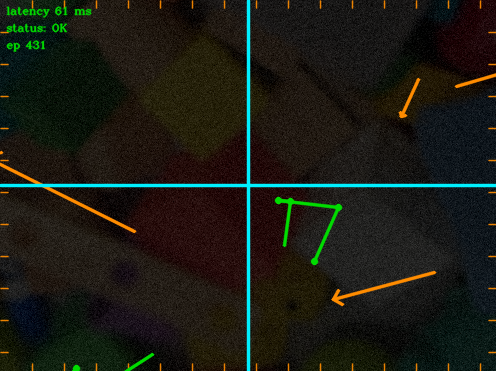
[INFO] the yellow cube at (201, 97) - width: 2 in.
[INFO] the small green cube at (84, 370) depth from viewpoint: 18 in.
